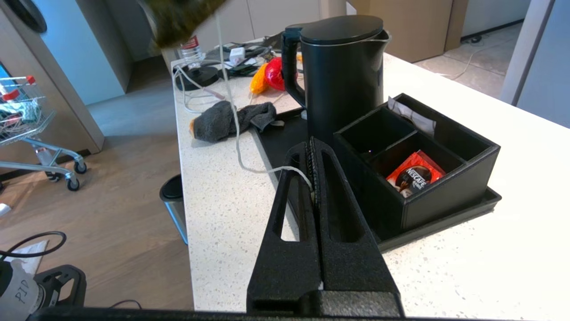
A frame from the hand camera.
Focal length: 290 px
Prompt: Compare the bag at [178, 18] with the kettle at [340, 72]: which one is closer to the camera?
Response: the bag

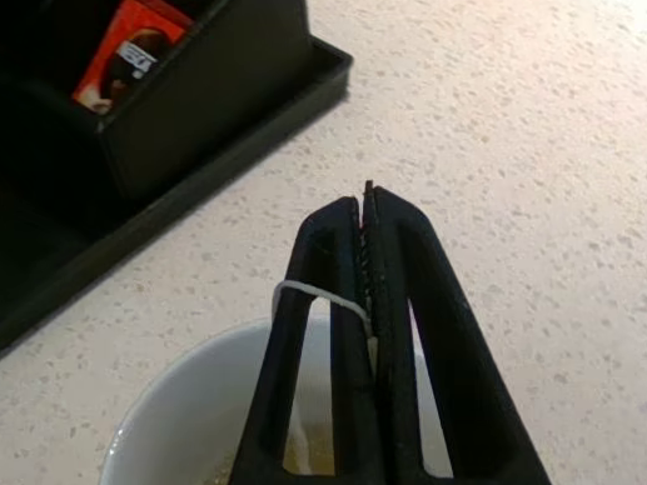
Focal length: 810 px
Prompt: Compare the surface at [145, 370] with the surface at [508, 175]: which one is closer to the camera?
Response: the surface at [145, 370]

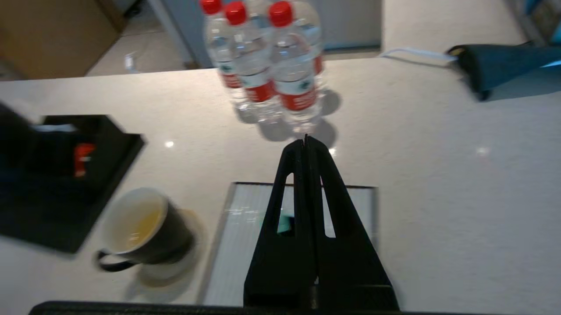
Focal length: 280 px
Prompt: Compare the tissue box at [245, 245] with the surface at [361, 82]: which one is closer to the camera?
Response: the tissue box at [245, 245]

